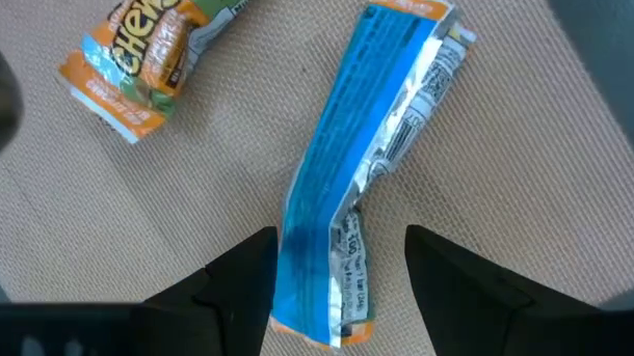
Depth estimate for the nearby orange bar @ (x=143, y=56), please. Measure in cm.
10.8 cm
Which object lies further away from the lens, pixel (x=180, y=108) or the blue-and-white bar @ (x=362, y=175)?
pixel (x=180, y=108)
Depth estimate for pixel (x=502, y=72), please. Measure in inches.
4.7 in
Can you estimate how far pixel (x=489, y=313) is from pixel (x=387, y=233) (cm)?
6.5 cm
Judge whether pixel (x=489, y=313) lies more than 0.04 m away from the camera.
yes
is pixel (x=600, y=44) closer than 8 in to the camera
yes
